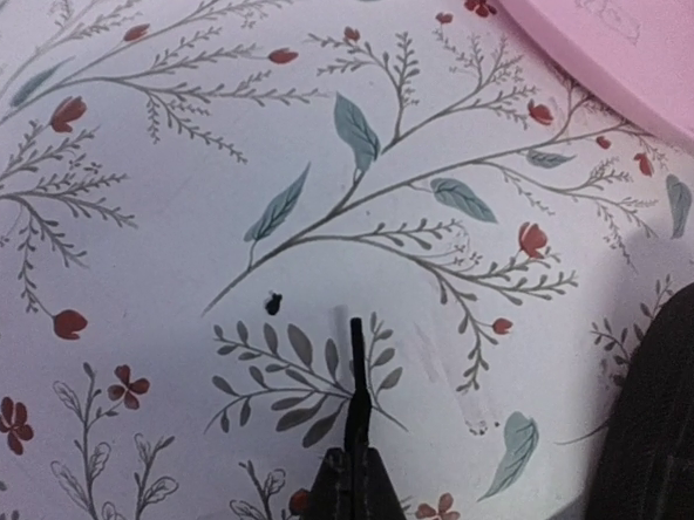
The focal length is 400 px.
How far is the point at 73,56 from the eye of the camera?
0.388 feet

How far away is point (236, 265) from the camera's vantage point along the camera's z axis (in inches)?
4.18

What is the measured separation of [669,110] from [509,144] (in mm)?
109

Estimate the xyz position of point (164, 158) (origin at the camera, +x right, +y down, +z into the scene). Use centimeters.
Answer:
(-5.6, -3.1, 11.2)

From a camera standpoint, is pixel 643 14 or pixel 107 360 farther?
pixel 643 14

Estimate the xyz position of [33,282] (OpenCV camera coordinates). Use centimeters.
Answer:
(-9.7, 0.7, 9.7)

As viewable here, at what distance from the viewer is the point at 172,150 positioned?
0.369 ft

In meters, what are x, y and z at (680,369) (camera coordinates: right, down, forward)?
(0.093, 0.031, 0.082)

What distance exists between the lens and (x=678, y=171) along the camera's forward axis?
138 millimetres

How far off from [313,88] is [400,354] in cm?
8.8

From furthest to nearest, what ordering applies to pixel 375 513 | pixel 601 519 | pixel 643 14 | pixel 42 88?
1. pixel 643 14
2. pixel 42 88
3. pixel 601 519
4. pixel 375 513

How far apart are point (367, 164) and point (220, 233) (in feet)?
0.156

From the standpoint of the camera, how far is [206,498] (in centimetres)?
8.9

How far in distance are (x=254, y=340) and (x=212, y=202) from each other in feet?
0.135

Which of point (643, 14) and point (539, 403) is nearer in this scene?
point (539, 403)

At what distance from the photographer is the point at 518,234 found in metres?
0.118

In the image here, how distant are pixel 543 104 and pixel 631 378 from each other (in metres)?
0.104

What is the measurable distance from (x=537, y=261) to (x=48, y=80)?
190 mm

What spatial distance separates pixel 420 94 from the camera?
0.127m

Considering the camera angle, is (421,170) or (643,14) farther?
(643,14)

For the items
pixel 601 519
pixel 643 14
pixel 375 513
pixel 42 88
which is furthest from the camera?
pixel 643 14

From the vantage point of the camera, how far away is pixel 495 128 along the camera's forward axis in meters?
0.128

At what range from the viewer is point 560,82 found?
139 mm
